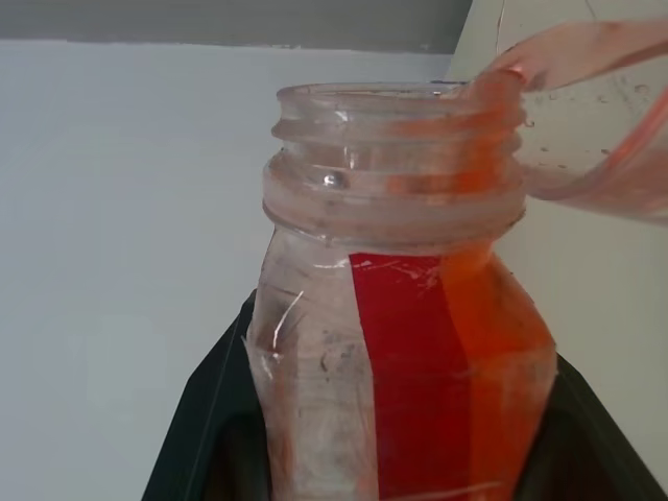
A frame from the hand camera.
1. Tell me if the spot at (211, 360) is nearer to the camera than 1.3 inches.
No
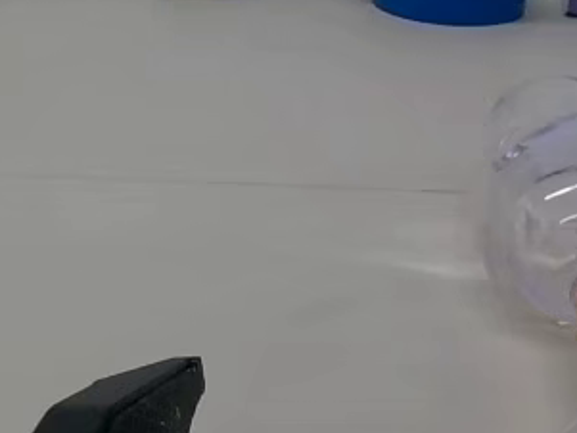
2. Tell me if the spot at (336, 378) is nearer to the camera than 18 inches.
Yes
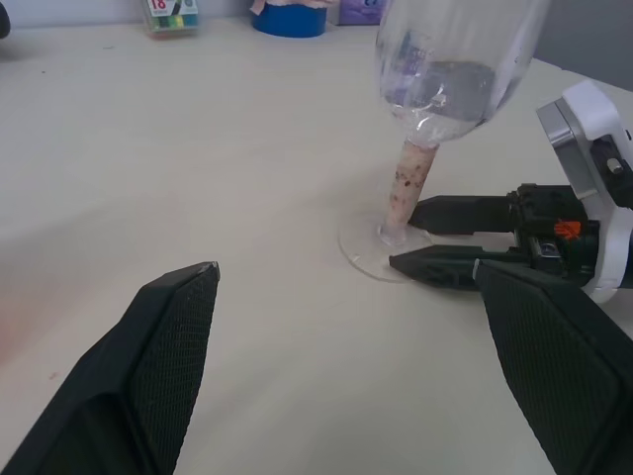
3. Tell me if the spot at (187, 275) is nearer to the camera than 2.4 inches.
No
